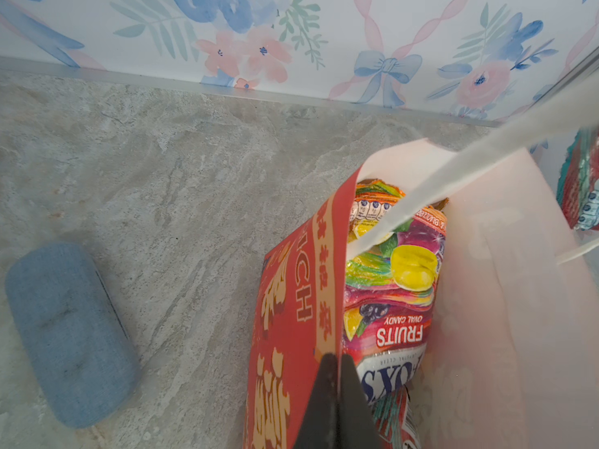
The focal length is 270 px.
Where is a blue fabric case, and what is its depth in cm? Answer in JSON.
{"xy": [74, 336], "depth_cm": 23.6}
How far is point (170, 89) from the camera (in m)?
0.421
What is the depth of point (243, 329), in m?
0.317
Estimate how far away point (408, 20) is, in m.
0.473
